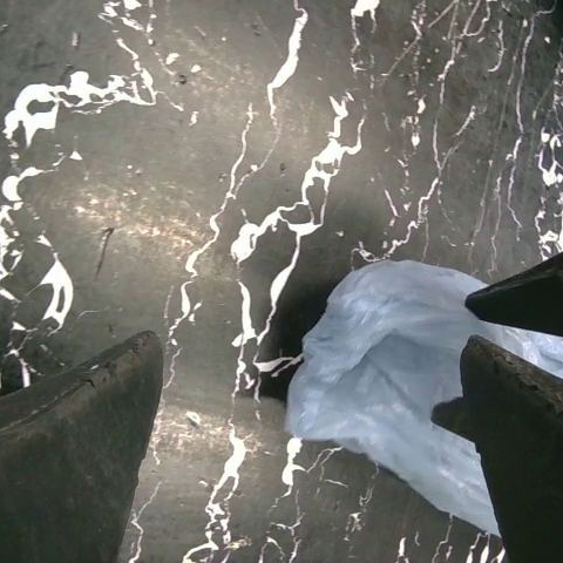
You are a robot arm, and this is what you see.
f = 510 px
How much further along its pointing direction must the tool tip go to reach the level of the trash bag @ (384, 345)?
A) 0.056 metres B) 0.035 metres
A
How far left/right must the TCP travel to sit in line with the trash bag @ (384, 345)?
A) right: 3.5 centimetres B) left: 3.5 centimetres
A
